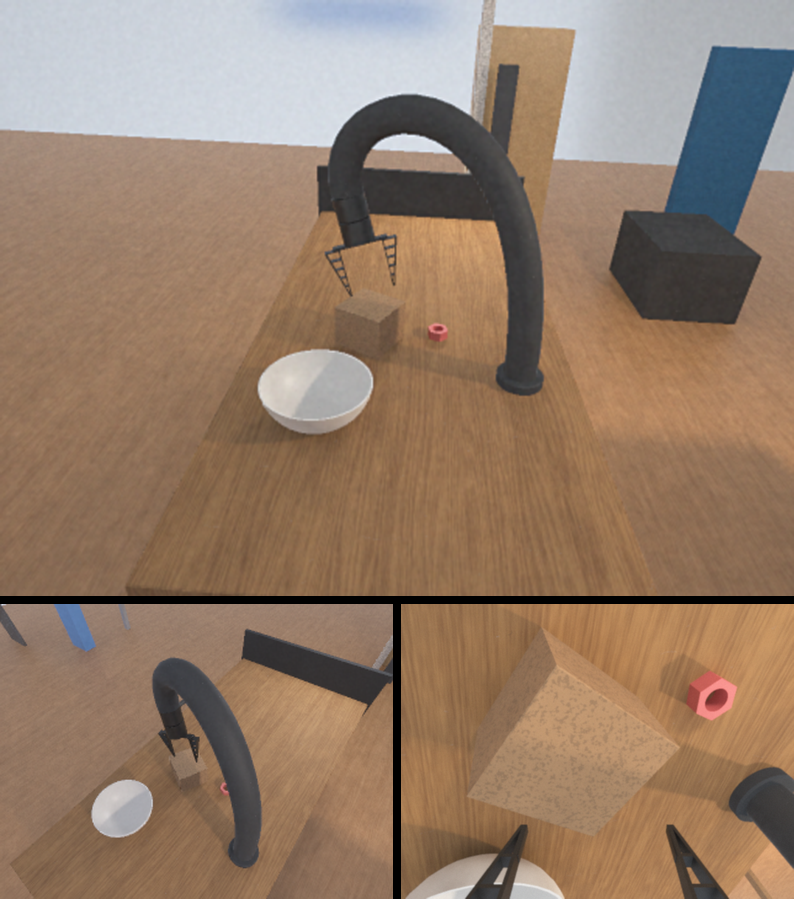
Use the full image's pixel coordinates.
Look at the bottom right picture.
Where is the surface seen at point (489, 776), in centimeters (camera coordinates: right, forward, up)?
(-6.7, 17.8, -1.6)

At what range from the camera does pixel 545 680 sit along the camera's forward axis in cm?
15.3

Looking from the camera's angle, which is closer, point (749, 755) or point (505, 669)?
point (505, 669)

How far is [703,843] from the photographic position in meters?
0.461

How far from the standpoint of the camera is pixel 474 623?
206mm

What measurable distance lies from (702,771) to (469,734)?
0.271m

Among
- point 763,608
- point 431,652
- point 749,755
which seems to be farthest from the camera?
point 749,755

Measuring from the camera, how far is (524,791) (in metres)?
0.192

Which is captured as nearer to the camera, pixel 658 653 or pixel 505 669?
pixel 505 669

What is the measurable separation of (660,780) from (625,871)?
18.8 centimetres

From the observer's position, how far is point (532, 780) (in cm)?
18.8

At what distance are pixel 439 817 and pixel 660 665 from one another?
0.271 metres

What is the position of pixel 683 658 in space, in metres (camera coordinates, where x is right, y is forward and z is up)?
(0.079, 0.263, 0.085)

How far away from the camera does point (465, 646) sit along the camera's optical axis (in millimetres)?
213

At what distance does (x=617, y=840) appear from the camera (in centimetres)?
39.9

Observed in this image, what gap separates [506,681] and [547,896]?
0.946 feet

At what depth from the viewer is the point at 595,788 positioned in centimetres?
20.6
